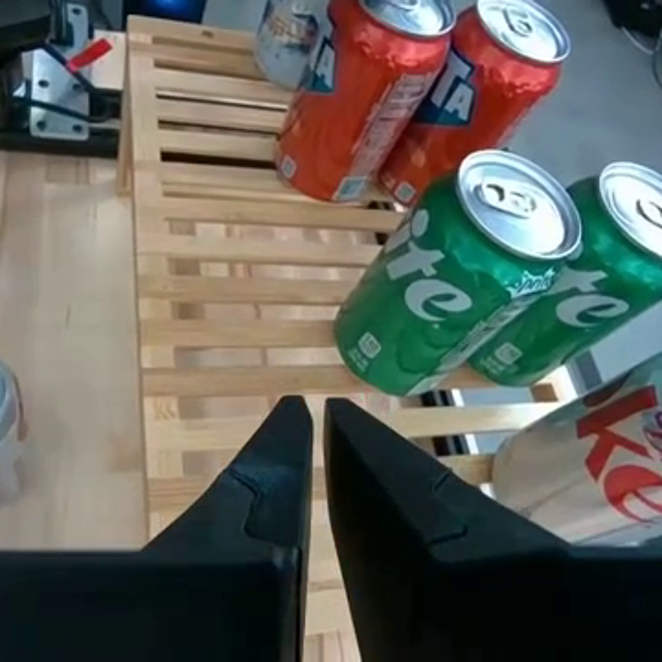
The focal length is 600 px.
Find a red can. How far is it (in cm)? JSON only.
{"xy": [383, 39], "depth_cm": 27.4}
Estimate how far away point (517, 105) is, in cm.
30.9
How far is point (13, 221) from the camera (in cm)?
50.2
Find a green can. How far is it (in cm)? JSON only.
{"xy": [486, 238], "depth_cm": 21.9}
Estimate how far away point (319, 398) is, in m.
0.309
